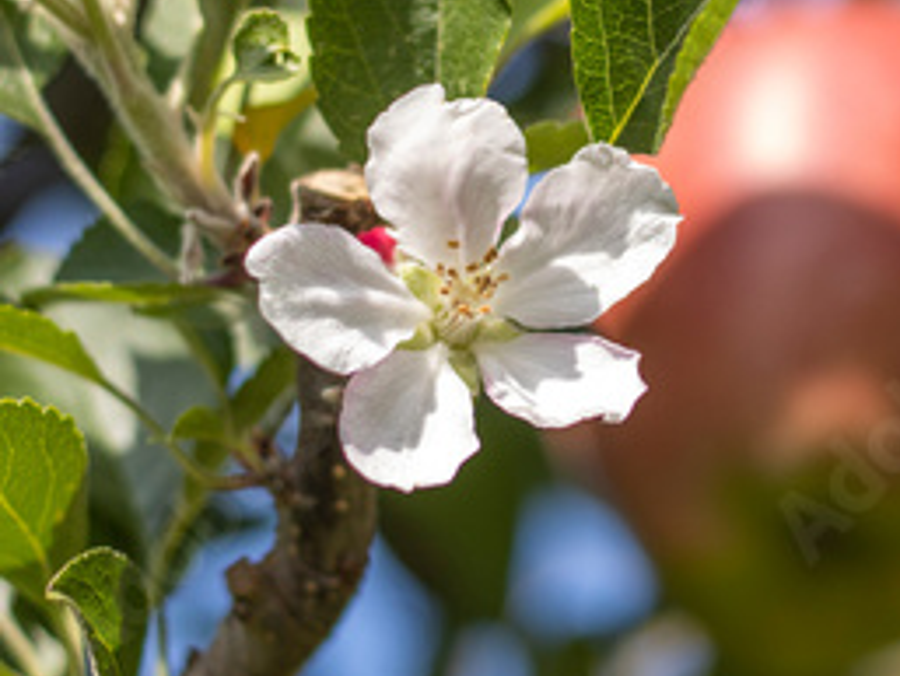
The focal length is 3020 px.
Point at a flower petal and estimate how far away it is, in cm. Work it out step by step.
Position in the image: (446, 173)
Edge pixels: (432, 85), (460, 260)
Apparent size = √((460 - 432)² + (260 - 85)²) = 177 px
True size ≈ 1.6 cm
Distance from the camera = focal length · true size / apparent size = 3020 · 1.6 / 177 = 27.3 cm
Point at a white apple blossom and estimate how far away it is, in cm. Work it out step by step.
Position in the image: (467, 285)
Edge pixels: (330, 369), (656, 173)
Apparent size = √((656 - 330)² + (369 - 173)²) = 380 px
True size ≈ 3.5 cm
Distance from the camera = focal length · true size / apparent size = 3020 · 3.5 / 380 = 27.8 cm
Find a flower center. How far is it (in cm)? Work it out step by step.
Position in the image: (464, 295)
Edge pixels: (453, 348), (492, 246)
Apparent size = √((492 - 453)² + (348 - 246)²) = 109 px
True size ≈ 1.0 cm
Distance from the camera = focal length · true size / apparent size = 3020 · 1.0 / 109 = 27.7 cm
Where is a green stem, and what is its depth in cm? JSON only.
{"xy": [138, 92], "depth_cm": 31.0}
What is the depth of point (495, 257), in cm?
28.5
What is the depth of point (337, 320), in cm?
27.4
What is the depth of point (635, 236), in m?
0.278
